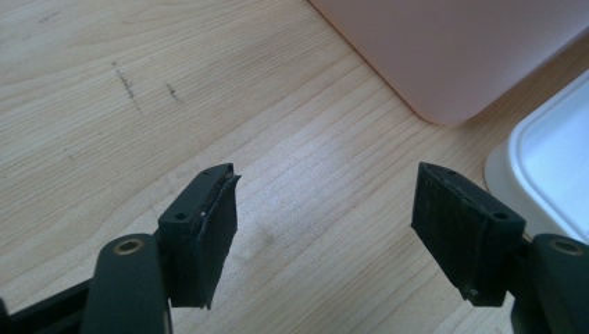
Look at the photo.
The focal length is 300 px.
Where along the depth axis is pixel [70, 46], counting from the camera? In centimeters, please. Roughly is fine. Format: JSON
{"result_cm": 18}

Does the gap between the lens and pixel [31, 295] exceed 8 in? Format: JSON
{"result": false}

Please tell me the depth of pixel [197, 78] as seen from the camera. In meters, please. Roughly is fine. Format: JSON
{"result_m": 0.18}

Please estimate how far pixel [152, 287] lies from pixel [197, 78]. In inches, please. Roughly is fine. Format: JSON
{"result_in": 6}

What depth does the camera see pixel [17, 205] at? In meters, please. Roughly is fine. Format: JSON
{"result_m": 0.15}

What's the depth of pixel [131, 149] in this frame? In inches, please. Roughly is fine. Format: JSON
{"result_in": 6}

